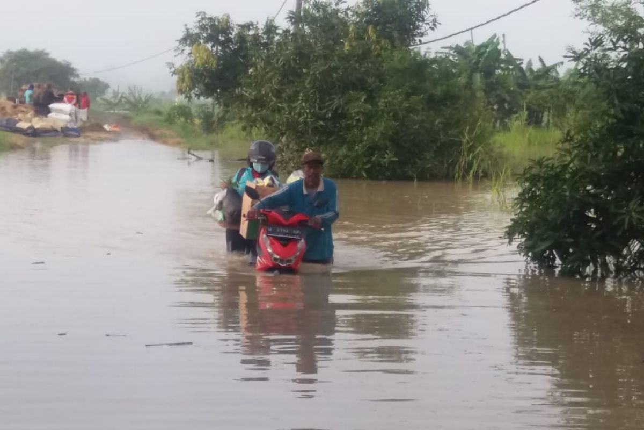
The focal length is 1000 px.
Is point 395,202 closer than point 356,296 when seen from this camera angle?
No

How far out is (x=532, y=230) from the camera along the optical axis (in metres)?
9.71

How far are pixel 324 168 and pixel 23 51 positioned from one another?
5267 cm

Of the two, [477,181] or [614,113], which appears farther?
[477,181]

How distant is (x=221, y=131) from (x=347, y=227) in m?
26.4

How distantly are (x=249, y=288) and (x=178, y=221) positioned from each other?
525cm

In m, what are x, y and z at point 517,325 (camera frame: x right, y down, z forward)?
(1.42, 0.80, 7.23)

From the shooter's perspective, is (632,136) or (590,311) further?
(632,136)

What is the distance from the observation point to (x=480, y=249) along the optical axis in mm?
11547

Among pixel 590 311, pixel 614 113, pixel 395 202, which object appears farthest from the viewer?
pixel 395 202

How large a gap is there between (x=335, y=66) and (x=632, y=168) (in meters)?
13.1

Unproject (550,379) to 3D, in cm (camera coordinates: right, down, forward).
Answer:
(130, 93, 565)

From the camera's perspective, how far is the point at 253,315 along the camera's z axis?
743cm

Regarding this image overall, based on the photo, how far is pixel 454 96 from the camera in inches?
891

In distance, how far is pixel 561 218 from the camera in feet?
30.4

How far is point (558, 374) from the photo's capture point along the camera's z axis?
5.77 meters

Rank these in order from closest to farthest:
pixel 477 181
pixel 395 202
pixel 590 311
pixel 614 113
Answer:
pixel 590 311, pixel 614 113, pixel 395 202, pixel 477 181

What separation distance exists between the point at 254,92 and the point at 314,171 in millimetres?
14942

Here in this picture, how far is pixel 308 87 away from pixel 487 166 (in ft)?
14.4

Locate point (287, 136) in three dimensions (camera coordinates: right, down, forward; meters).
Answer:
(-0.78, -1.80, 22.75)

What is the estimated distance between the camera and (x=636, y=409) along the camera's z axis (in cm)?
509

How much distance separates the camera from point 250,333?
6777 millimetres

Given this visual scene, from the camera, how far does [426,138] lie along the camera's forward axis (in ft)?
71.4
